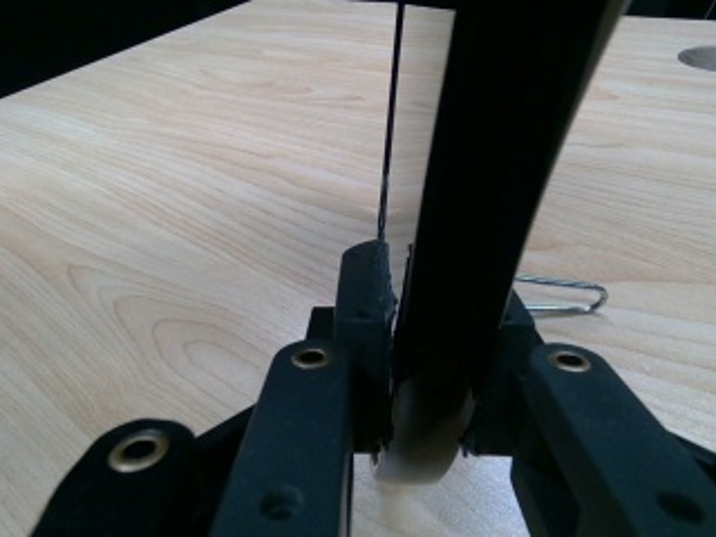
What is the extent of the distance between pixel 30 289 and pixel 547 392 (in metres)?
0.254

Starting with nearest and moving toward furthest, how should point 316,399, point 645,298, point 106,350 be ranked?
point 316,399, point 645,298, point 106,350

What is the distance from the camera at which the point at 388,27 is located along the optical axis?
0.479 metres

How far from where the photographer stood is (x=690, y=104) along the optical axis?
0.289 m

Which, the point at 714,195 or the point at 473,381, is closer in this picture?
the point at 473,381

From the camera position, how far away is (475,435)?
0.081 meters

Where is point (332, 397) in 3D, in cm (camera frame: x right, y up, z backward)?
(-0.3, -1.7, -6.5)

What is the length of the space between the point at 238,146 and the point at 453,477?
0.256 meters

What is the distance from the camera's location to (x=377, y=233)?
236 millimetres

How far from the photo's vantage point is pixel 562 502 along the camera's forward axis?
6.3cm

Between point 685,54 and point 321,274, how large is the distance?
1.068 ft

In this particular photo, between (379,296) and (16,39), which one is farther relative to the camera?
(16,39)

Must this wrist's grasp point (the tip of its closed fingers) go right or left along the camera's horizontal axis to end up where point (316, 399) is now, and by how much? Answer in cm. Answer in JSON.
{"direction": "left", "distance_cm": 1.8}

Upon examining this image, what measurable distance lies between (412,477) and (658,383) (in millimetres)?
107

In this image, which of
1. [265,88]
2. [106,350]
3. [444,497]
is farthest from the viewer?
[265,88]

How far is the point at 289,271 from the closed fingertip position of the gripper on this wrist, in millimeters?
119

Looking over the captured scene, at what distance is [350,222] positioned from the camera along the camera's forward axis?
9.64 inches

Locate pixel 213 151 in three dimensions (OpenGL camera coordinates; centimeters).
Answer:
(-9.5, 7.8, -32.5)

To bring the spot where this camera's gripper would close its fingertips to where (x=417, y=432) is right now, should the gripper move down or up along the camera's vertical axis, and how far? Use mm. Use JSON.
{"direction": "down", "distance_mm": 22}

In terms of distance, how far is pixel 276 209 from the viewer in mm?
263

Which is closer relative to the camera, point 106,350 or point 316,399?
point 316,399

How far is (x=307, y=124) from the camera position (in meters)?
0.338

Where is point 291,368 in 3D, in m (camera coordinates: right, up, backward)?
(-0.010, -0.015, -0.071)

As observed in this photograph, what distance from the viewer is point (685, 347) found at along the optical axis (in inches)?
6.44

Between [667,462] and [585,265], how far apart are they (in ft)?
0.527

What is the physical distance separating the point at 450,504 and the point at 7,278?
0.240 m

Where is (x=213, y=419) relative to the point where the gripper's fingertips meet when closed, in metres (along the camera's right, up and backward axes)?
(-0.062, -0.046, -0.057)
